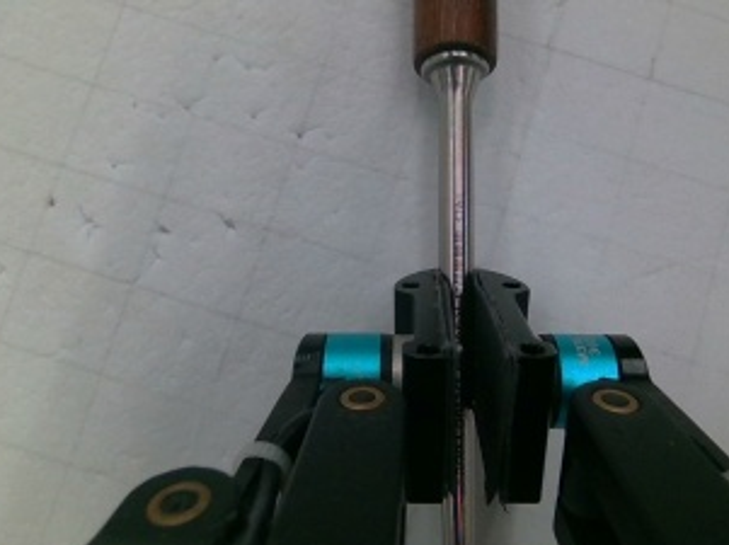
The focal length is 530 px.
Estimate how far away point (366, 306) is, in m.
0.113
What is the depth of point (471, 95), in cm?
9.7
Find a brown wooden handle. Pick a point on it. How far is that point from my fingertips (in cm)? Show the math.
Where the fingertips would meet: pixel (449, 325), depth ≈ 11.4 cm
Brown wooden handle: pixel (466, 27), depth ≈ 8.9 cm
Forward = object depth − fingertip depth = 8.9 − 11.4 = -2.5 cm
Right of the fingertips ≈ 0.1 cm
Down from the fingertips ≈ -5.2 cm
Straight-line distance = √(forward² + right² + down²) = √((-2.5)² + 0.1² + (-5.2)²) = 5.8 cm
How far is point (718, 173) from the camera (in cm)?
11.6
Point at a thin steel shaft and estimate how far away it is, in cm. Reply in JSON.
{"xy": [456, 69], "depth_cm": 9.3}
